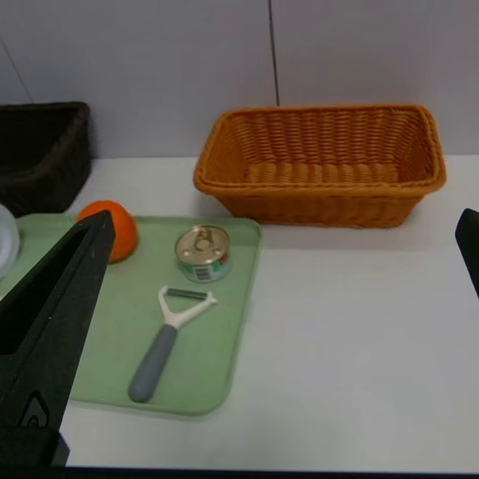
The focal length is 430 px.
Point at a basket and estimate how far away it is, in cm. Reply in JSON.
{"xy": [336, 165], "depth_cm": 65.6}
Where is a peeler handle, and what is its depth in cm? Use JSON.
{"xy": [144, 381], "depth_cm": 41.5}
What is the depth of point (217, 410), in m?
0.40
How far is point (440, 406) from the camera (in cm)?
37.9
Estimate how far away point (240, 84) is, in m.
0.62
